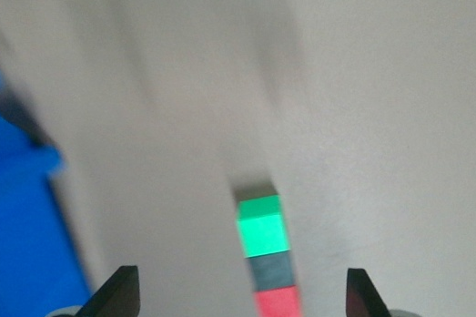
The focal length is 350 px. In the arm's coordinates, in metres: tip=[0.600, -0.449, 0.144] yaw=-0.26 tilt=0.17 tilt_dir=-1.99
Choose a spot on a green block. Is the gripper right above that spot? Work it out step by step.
Green block: pixel (259, 219)
Going straight down, the gripper lands at: (258, 185)
Gap right in the picture ≈ 0.002 m
Gap up in the picture ≈ -0.012 m
Picture right, in the arm's axes = (cos(yaw), sin(yaw)) = (cos(-0.26), sin(-0.26)) = (0.966, -0.257)
Picture up, in the arm's axes = (-sin(yaw), cos(yaw)) = (0.257, 0.966)
Move = gap right × picture right + gap up × picture up = 0.002 × (0.966, -0.257) + (-0.012) × (0.257, 0.966) = (-0.001, -0.012) m
New position = tip + move = (0.600, -0.449) + (-0.001, -0.012) = (0.599, -0.461) m
Length of the move = √((-0.001)² + (-0.012)²) = 0.012 m
Lined up (within 0.02 m)? 0.012 < 0.02, so yes
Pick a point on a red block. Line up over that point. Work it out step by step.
Red block: pixel (278, 305)
Going straight down, the gripper lands at: (258, 185)
Gap right in the picture ≈ 0.016 m
Gap up in the picture ≈ -0.095 m
Picture right, in the arm's axes = (cos(yaw), sin(yaw)) = (cos(-0.26), sin(-0.26)) = (0.966, -0.257)
Picture up, in the arm's axes = (-sin(yaw), cos(yaw)) = (0.257, 0.966)
Move = gap right × picture right + gap up × picture up = 0.016 × (0.966, -0.257) + (-0.095) × (0.257, 0.966) = (-0.009, -0.096) m
New position = tip + move = (0.600, -0.449) + (-0.009, -0.096) = (0.591, -0.545) m
Length of the move = √((-0.009)² + (-0.096)²) = 0.096 m
Already lined up (within 0.02 m)? 0.096 ≥ 0.02, so no
